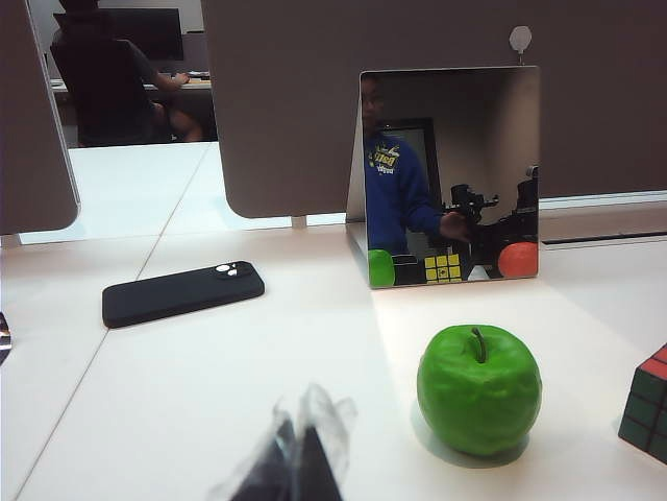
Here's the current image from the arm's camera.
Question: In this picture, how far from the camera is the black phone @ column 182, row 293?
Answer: 19.9 in

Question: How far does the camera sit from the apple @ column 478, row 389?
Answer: 11.1 in

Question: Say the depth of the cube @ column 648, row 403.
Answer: 11.9 in

